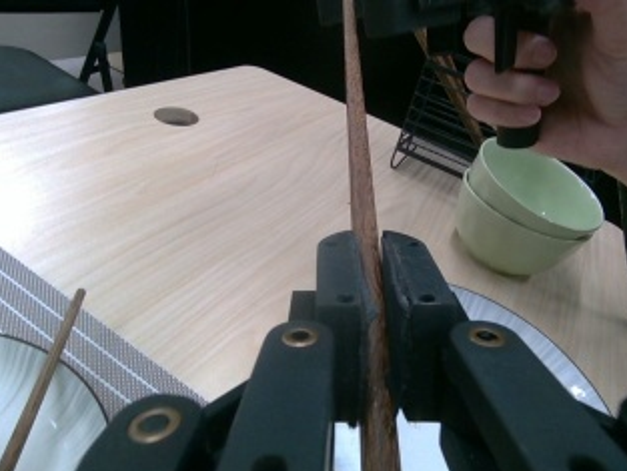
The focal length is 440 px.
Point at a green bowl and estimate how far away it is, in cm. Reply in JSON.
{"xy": [521, 181], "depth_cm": 42.3}
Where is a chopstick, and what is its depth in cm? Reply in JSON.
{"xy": [9, 459], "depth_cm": 16.1}
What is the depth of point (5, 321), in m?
0.243
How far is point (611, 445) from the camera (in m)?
0.048
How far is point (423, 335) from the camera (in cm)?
7.6
